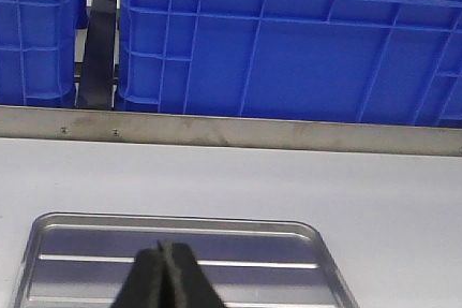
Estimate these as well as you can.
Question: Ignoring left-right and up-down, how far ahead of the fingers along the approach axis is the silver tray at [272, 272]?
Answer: 9.9 inches.

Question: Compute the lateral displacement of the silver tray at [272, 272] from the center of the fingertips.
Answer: Right by 3.4 inches.

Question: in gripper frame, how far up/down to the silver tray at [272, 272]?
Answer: Down by 6.5 inches.

